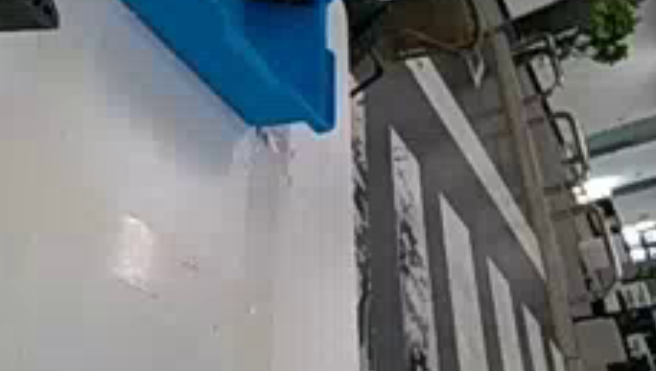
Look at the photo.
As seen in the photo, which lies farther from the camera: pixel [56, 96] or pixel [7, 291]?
Comparing pixel [7, 291] and pixel [56, 96], the more distant object is pixel [56, 96].

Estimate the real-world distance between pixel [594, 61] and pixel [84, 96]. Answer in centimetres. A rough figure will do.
The real-world distance between pixel [594, 61] and pixel [84, 96] is approximately 958 centimetres.

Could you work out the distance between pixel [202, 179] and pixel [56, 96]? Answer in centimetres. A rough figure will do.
The estimated distance from pixel [56, 96] to pixel [202, 179] is 15 centimetres.

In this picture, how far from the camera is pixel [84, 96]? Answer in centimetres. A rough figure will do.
The depth of pixel [84, 96] is 42 centimetres.

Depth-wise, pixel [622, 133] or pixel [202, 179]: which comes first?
Between pixel [622, 133] and pixel [202, 179], the one that comes first in depth is pixel [202, 179].

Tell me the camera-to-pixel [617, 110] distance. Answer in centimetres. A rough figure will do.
From the lens, pixel [617, 110] is about 916 centimetres away.

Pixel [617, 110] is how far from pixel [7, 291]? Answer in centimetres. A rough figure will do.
The distance from pixel [7, 291] to pixel [617, 110] is 987 centimetres.

